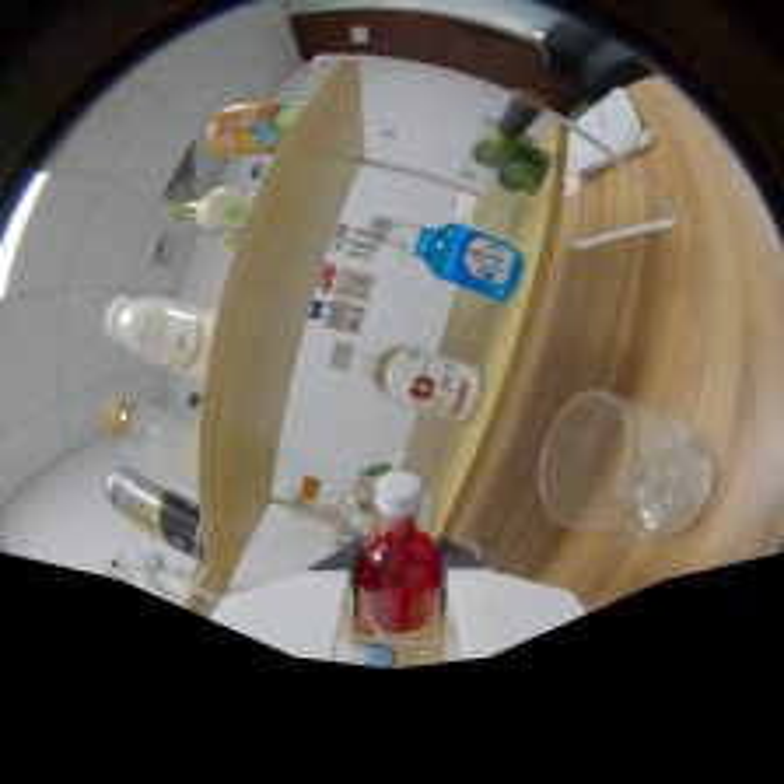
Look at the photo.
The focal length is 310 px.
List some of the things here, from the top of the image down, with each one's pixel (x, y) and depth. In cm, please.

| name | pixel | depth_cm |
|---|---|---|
| wooden shelf | [288, 229] | 18.8 |
| blue bottle | [467, 257] | 16.4 |
| clear glass bottle | [166, 334] | 16.4 |
| wooden shelf | [484, 334] | 21.3 |
| clear glass bottle | [407, 376] | 18.1 |
| clear glass bottle | [155, 435] | 19.0 |

